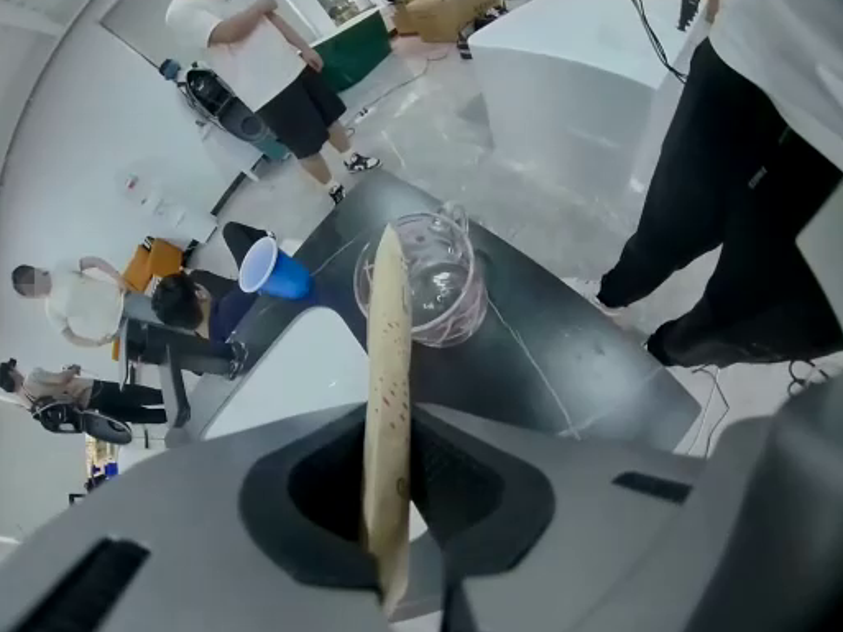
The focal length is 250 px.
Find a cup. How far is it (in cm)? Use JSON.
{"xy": [268, 271], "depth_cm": 26.6}
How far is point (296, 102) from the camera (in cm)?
102.3
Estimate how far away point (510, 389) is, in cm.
18.1
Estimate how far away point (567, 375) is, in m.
0.16
